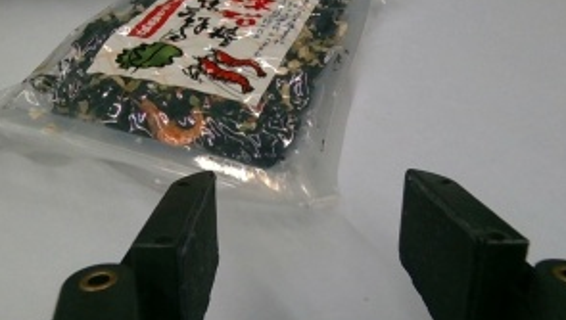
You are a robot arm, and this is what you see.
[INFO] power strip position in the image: Not visible
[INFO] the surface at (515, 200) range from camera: 17.9 cm
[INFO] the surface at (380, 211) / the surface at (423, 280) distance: 8.3 cm
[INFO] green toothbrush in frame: Nope
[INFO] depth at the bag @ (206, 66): 21.8 cm
